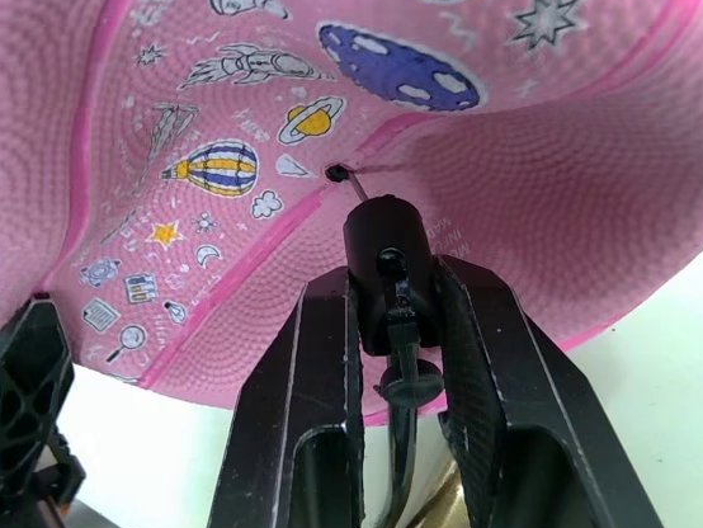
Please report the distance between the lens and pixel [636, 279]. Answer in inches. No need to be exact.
4 in.
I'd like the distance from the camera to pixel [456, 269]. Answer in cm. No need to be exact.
9 cm.
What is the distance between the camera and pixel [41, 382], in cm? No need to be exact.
14 cm.
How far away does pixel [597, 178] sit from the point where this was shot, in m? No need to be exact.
0.09 m.
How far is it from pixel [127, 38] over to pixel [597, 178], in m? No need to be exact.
0.08 m.
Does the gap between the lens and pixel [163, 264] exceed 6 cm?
Yes.
